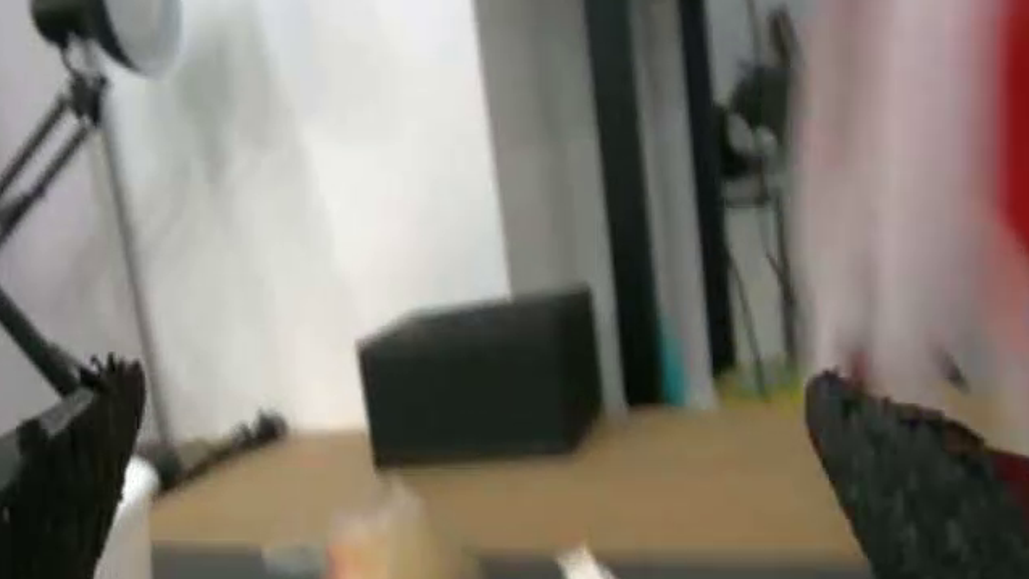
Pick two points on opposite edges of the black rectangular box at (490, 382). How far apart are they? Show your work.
True span ~ 21.6 cm
Edge pixels: (366, 400), (596, 367)
Span in pixels = sqrt((596 - 366)**2 + (400 - 367)**2) = 232 px
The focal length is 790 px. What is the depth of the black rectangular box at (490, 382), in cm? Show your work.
Depth = focal length * true span / span in pixels = 790 * 21.6 / 232 = 73.6 cm
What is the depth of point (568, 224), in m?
0.92
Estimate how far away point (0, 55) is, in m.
1.06
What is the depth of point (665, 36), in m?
1.20
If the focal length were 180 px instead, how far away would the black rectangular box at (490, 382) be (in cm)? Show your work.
Depth = focal length * true span / span in pixels = 180 * 21.6 / 232 = 16.8 cm
